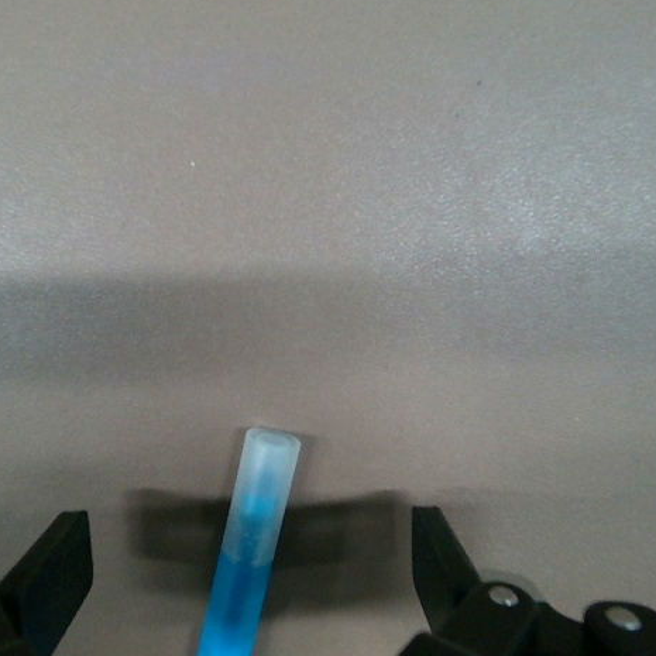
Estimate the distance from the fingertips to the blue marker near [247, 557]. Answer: 0.6 in.
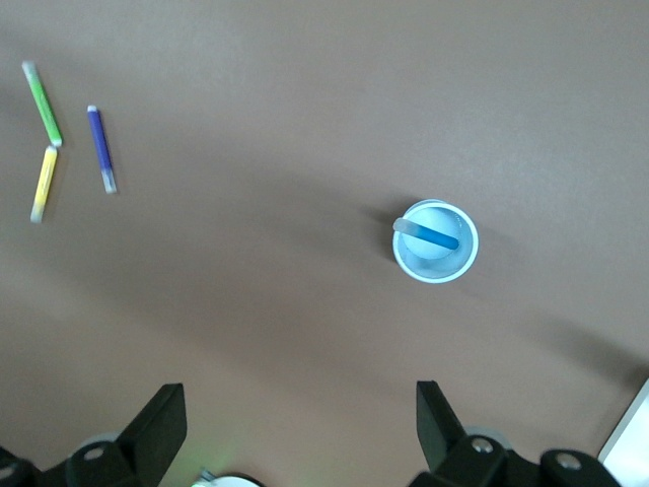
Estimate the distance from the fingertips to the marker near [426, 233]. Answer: 12.7 in.
